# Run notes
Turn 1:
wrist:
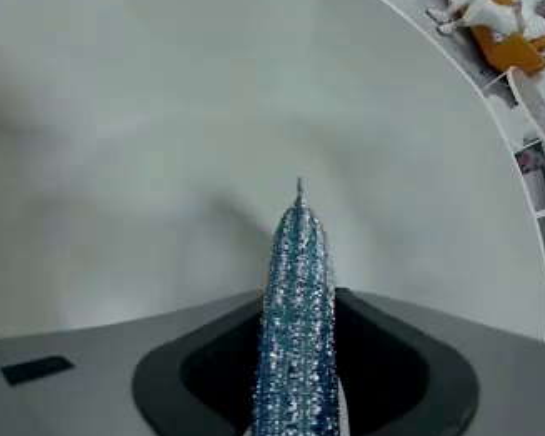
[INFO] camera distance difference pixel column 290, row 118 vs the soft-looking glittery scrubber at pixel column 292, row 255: 5.5 centimeters
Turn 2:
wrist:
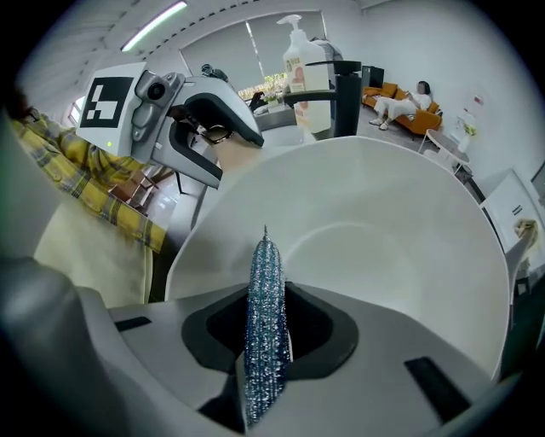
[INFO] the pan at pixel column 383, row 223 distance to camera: 13.4 centimeters
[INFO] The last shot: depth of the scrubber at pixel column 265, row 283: 8.2 centimeters
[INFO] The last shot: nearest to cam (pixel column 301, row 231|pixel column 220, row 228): pixel column 220, row 228
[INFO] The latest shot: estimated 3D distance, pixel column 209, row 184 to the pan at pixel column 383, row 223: 21.3 centimeters
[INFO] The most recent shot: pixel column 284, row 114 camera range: 47.4 centimeters
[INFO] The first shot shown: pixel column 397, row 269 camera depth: 13.8 centimeters
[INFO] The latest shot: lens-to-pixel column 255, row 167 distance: 12.1 centimeters
